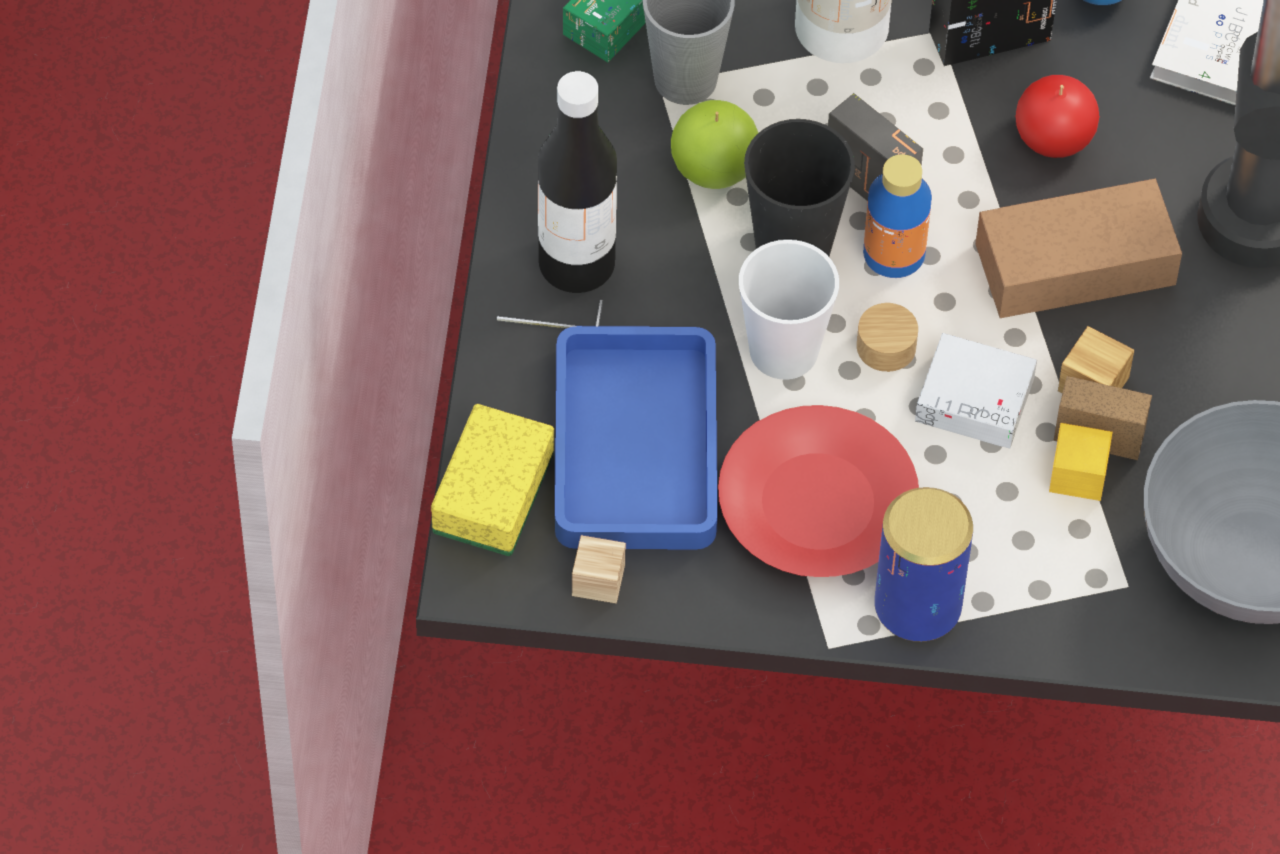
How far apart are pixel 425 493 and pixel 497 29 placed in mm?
568

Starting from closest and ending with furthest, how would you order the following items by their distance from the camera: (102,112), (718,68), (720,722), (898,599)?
(898,599), (718,68), (720,722), (102,112)

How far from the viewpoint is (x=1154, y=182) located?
3758 mm

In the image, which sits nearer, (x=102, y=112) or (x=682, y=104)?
(x=682, y=104)

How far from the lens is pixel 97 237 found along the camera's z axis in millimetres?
4869

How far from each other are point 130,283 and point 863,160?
128.0cm

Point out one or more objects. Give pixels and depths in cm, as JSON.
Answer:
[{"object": "cube", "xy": [1097, 360], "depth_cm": 367.7}, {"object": "hex key", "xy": [552, 324], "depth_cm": 373.3}]

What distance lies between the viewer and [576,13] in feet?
12.627

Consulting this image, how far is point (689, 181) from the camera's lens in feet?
12.496

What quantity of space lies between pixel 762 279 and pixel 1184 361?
0.336 metres

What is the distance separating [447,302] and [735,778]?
0.584m

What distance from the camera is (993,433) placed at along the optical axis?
3670 millimetres

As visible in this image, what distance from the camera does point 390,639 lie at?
4529mm

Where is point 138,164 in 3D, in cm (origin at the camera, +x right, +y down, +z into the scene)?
(-51.2, -26.8, 491.7)

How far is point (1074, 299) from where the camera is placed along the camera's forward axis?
3745 millimetres

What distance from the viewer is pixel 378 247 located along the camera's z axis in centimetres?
406.5

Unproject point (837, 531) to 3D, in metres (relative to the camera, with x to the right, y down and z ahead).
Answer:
(0.149, 0.079, 3.636)
